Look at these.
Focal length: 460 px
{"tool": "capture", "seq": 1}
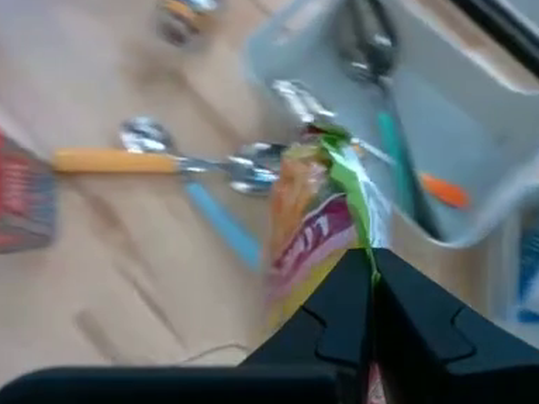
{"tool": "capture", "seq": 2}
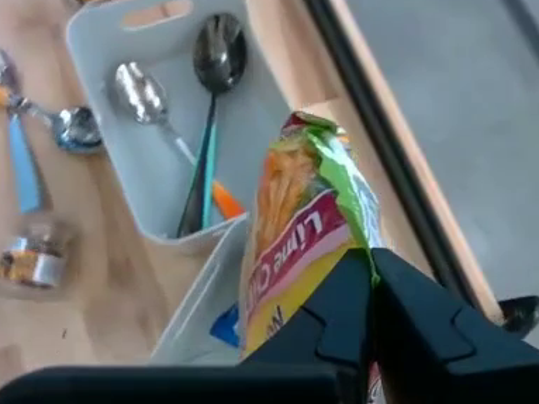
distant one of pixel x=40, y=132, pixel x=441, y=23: pixel x=441, y=23
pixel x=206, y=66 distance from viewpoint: 395 millimeters
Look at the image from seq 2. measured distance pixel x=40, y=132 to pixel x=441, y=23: 1450 millimeters
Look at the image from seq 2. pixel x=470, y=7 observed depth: 1532 millimeters
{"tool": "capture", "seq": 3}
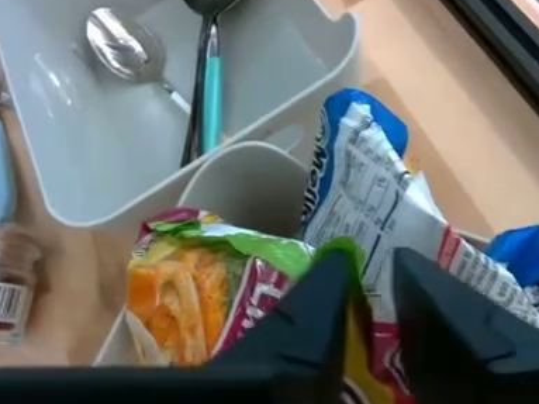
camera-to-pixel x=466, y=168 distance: 214 millimeters
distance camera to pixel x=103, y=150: 289 millimeters
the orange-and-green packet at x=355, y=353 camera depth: 96 millimeters
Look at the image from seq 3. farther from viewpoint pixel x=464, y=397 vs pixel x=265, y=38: pixel x=265, y=38
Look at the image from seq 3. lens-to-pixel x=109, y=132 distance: 293 millimeters
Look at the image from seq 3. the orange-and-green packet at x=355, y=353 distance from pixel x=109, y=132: 239 millimeters
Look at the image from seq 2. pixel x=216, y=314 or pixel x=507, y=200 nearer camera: pixel x=216, y=314
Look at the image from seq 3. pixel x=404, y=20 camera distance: 257 millimeters
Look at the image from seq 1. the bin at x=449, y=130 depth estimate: 357 millimeters
